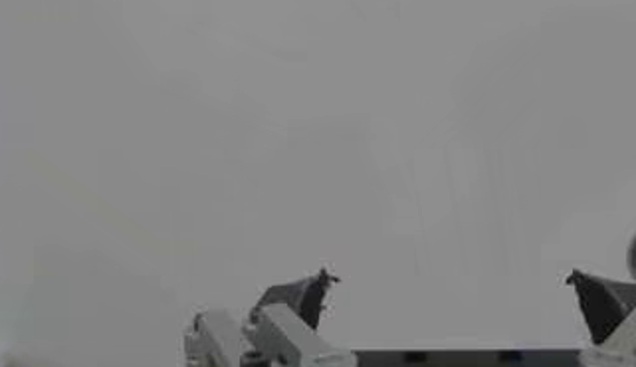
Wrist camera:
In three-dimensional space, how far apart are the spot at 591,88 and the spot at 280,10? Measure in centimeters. about 32.5 cm
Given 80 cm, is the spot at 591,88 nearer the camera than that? yes
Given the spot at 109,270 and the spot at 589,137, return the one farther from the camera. the spot at 109,270
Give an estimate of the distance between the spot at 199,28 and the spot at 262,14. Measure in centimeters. about 6.7 cm
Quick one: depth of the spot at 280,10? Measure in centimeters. about 66.2 cm
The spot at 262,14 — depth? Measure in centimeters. about 66.6 cm
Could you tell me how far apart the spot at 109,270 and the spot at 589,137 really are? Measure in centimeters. about 52.4 cm
